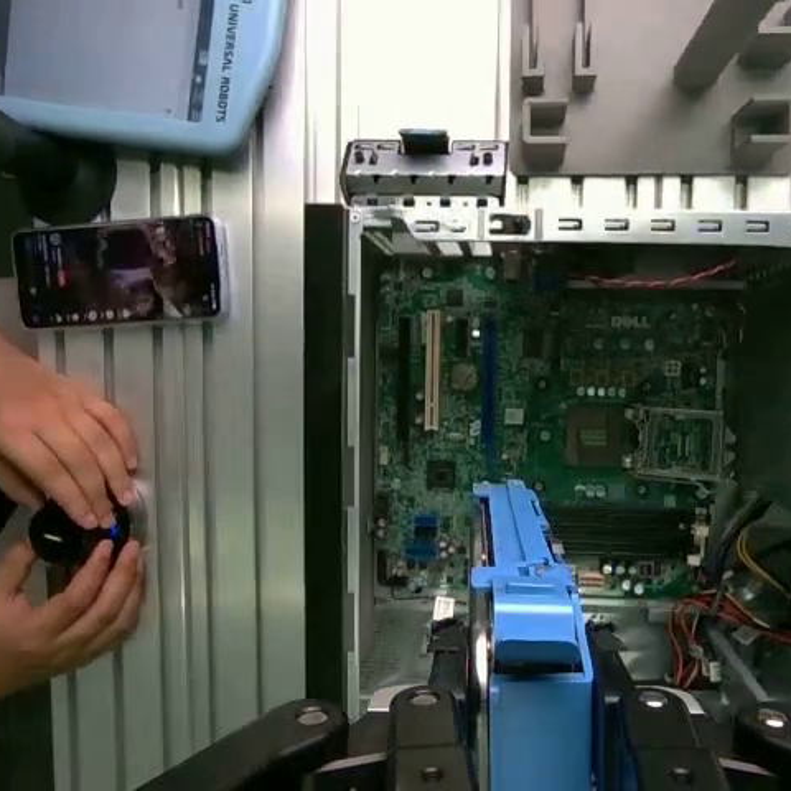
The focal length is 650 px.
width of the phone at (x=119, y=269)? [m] 0.076 m
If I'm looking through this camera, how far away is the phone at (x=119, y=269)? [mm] 487 mm
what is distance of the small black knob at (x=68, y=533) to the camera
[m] 0.467 m
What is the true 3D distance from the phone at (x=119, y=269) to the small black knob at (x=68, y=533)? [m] 0.197 m
